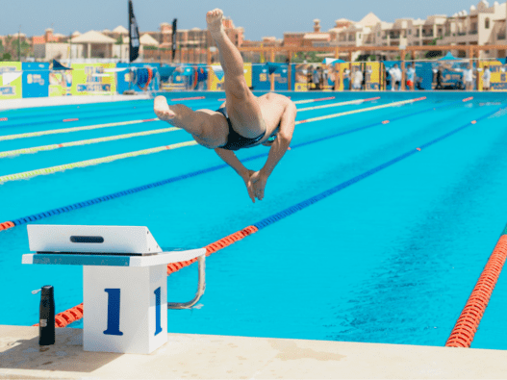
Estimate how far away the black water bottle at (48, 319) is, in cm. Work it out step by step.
Endpoints: (47, 285), (47, 346)
Real size: about 24.7 cm
Size in pixels = 346 - 285 = 61 px
Focal length: about 810 px
Depth = focal length * real size / size in pixels = 810 * 24.7 / 61 = 328.0 cm
